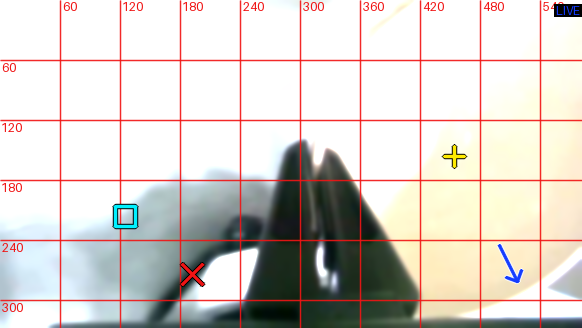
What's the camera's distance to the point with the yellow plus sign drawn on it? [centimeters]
16.1

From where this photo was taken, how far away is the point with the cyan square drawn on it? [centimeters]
59.9

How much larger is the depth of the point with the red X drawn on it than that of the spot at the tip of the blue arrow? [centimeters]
33.1

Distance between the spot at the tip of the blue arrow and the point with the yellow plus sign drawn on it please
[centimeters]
6.7

